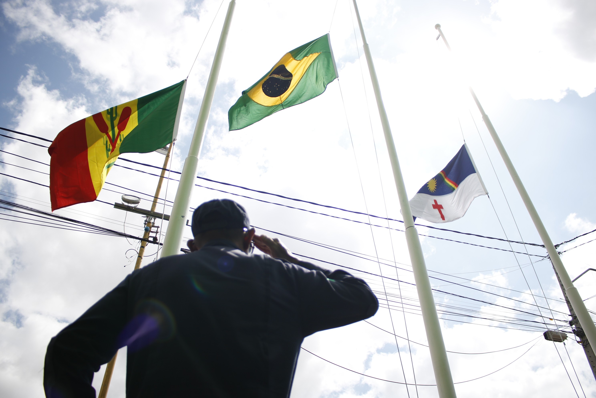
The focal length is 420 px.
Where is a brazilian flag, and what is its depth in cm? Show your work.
Pixel: (286, 83)
Edge pixels: (230, 123), (332, 51)
Apparent span = √((332 − 230)² + (123 − 51)²) = 125 px
Actual span ≈ 121.8 cm
Depth = focal length × actual span / apparent span = 420 × 121.8 / 125 = 409.2 cm
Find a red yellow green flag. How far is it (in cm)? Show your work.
Pixel: (108, 142)
Edge pixels: (50, 185), (185, 88)
Apparent span = √((185 − 50)² + (185 − 88)²) = 166 px
Actual span ≈ 132.2 cm
Depth = focal length × actual span / apparent span = 420 × 132.2 / 166 = 334.5 cm
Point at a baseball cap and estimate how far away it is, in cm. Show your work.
Pixel: (219, 216)
Edge pixels: (192, 219), (246, 213)
Apparent span = √((246 − 192)² + (219 − 213)²) = 54 px
Actual span ≈ 17.9 cm
Depth = focal length × actual span / apparent span = 420 × 17.9 / 54 = 139.2 cm
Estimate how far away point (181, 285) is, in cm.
122.4
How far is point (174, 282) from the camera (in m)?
1.23
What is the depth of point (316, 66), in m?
4.18
